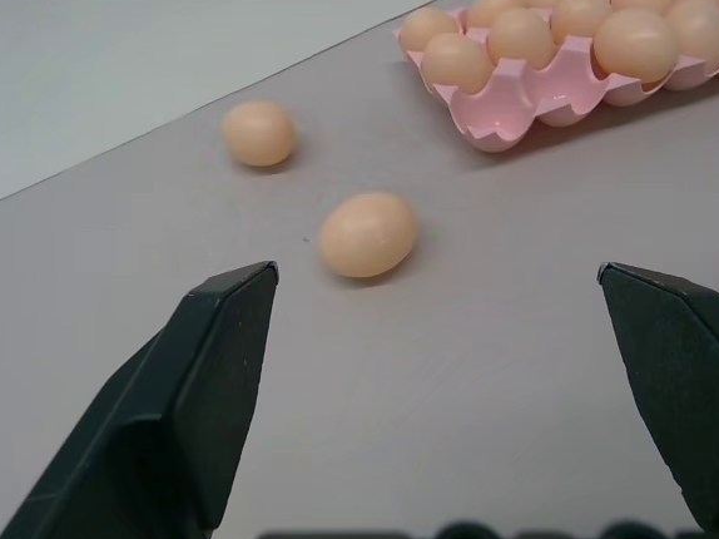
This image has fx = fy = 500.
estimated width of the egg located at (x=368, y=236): 4.5 centimetres
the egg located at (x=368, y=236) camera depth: 22.0 centimetres
